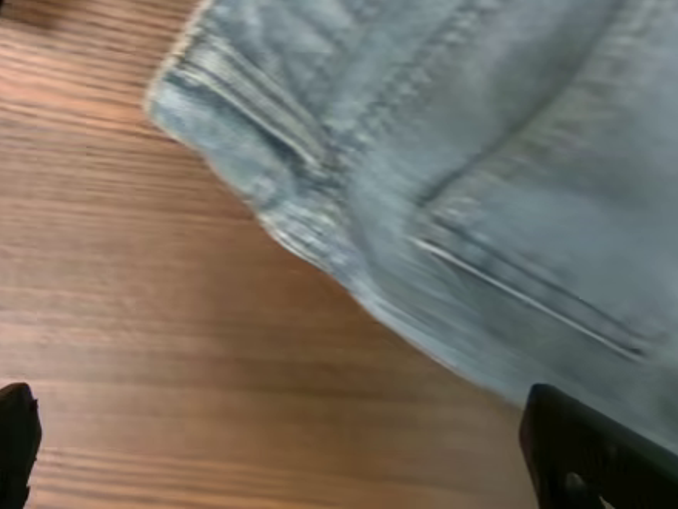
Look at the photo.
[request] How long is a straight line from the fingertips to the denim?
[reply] 11.6 centimeters
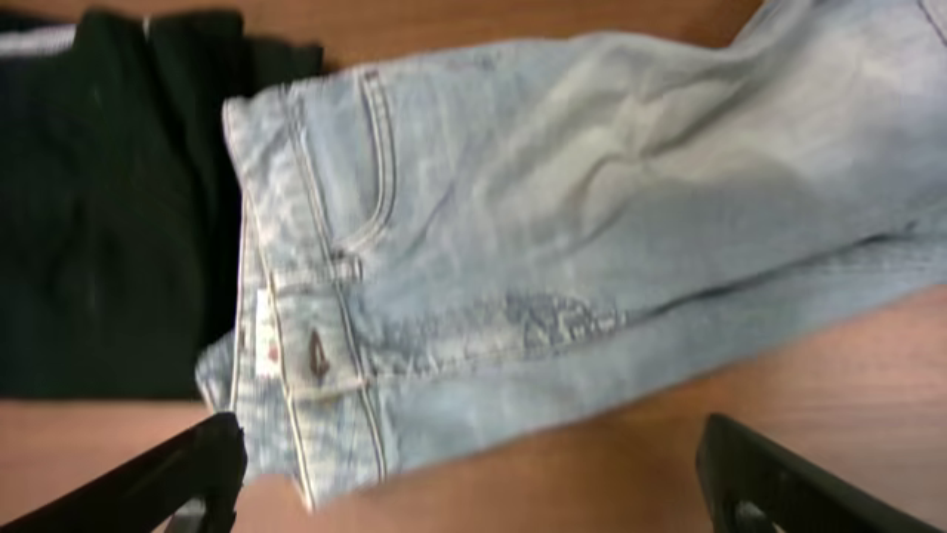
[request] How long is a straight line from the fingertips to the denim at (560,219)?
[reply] 20.5 centimeters
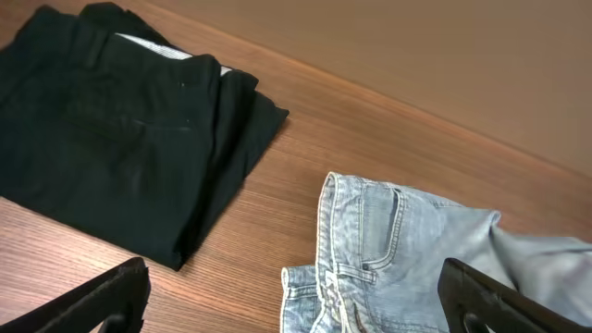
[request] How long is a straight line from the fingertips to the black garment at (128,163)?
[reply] 27.7 centimeters
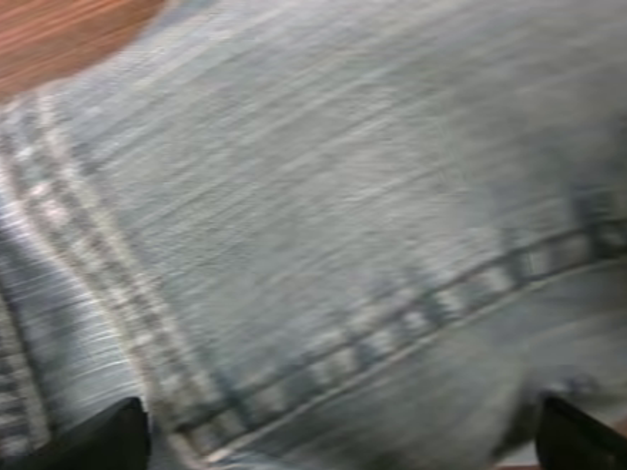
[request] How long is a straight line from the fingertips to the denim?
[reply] 6.2 centimeters
